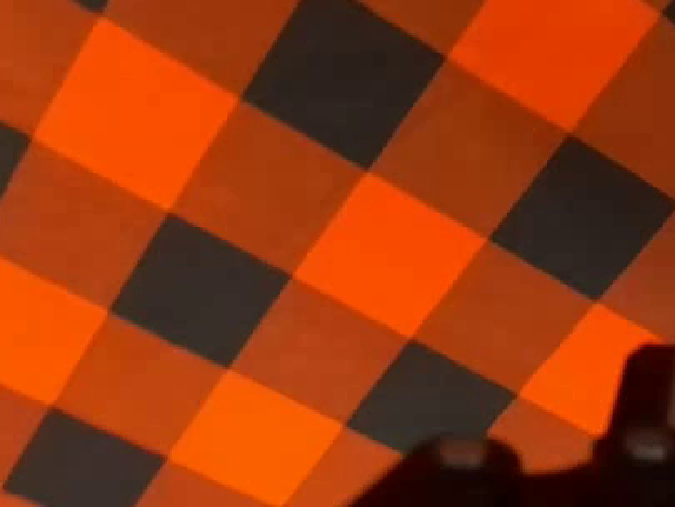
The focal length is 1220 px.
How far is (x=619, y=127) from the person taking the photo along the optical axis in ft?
1.092

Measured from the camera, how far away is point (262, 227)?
1.165ft

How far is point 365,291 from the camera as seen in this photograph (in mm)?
367

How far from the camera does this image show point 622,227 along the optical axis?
35.2 cm

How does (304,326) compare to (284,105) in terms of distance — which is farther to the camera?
(304,326)

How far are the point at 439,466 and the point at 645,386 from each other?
0.030 m

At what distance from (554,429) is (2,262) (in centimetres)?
17.8

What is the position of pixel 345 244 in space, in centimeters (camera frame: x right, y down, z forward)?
(0.3, -0.3, 35.8)

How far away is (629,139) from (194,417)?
0.163m

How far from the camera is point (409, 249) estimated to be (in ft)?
1.176

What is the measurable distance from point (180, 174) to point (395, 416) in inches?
4.26

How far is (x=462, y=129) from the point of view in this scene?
33.5 centimetres

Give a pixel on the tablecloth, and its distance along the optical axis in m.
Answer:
[179,202], 0.352 m

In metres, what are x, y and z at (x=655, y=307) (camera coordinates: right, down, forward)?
(0.098, 0.017, 0.368)

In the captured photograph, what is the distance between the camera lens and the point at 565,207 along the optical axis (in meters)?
0.349

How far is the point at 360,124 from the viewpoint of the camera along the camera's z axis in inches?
13.20
